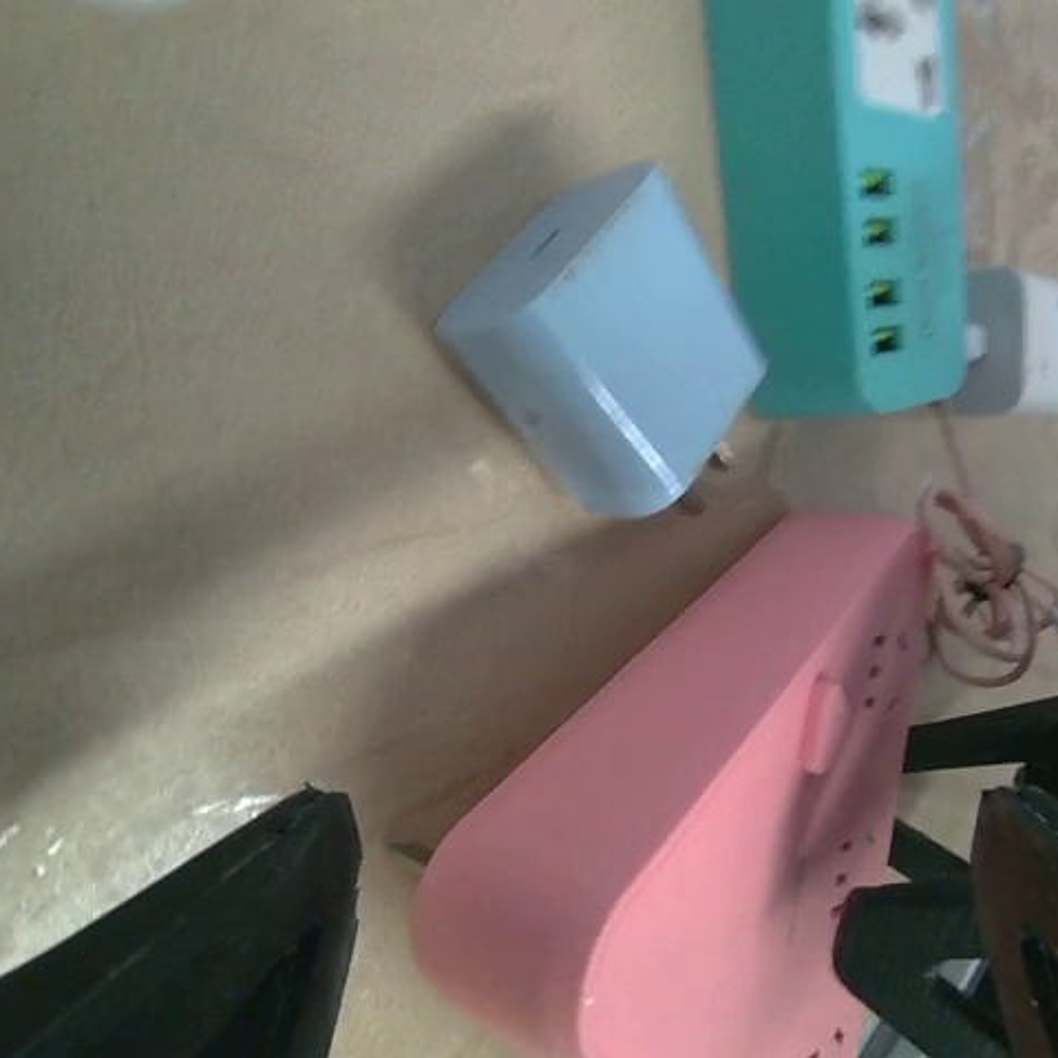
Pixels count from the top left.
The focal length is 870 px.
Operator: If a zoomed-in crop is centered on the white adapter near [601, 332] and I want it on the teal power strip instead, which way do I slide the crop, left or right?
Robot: right
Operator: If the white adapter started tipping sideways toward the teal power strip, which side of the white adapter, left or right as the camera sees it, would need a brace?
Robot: right
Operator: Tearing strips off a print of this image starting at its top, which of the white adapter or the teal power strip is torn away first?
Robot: the teal power strip
